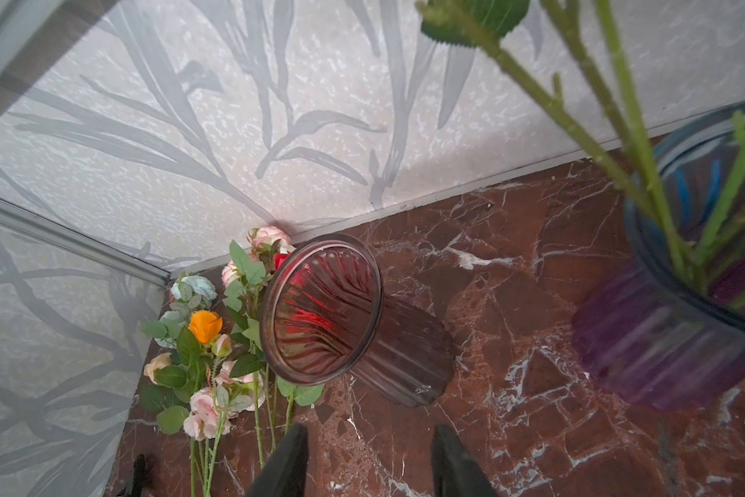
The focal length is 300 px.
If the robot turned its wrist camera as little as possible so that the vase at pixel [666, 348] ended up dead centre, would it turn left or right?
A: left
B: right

B: right

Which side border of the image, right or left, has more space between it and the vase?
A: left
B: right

A: left

